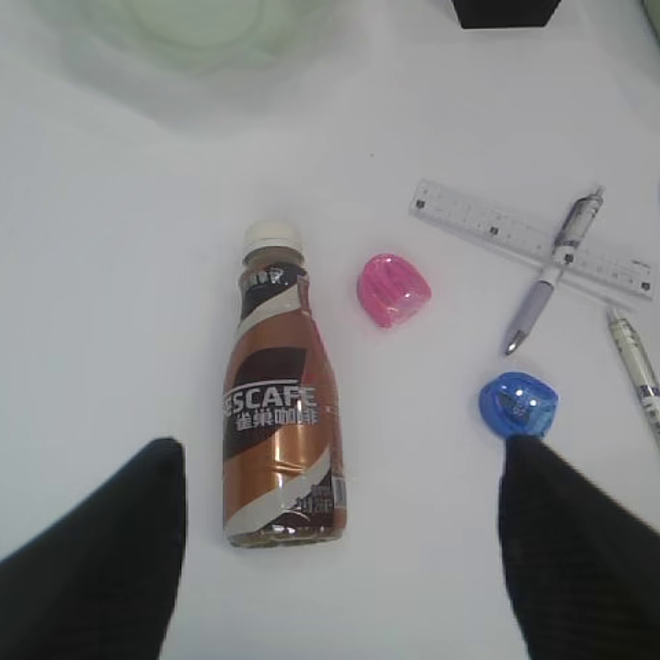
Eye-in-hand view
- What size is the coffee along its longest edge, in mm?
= 162
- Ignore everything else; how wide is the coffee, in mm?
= 54
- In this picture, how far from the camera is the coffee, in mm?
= 308
